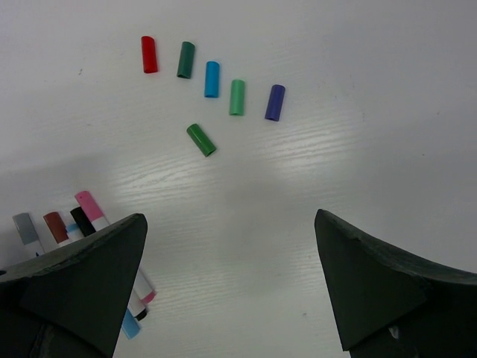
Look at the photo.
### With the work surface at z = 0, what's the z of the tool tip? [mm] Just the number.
122

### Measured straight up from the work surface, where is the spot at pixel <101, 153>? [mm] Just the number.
0

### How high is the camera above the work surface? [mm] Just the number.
270

